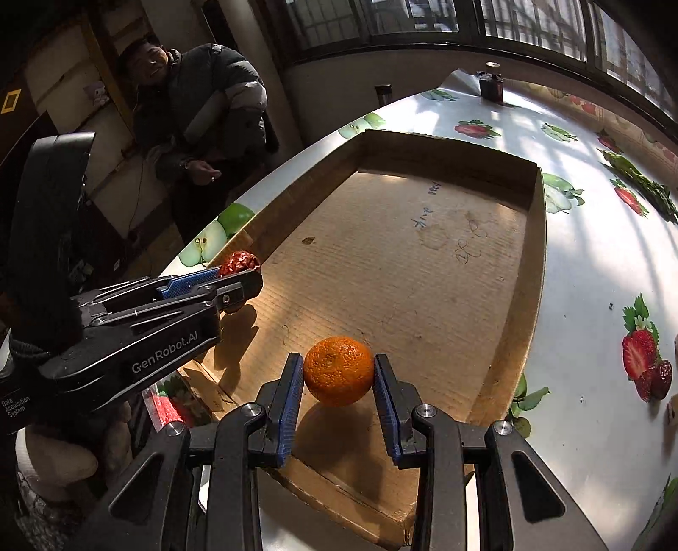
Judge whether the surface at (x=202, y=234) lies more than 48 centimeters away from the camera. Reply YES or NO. NO.
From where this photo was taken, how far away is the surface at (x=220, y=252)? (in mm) 180 millimeters.
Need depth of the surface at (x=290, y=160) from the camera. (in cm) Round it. 27 centimeters.
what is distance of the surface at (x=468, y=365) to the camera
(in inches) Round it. 5 inches.
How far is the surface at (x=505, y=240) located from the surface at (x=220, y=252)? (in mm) 215 millimeters.
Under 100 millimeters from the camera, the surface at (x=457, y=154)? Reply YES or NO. NO.
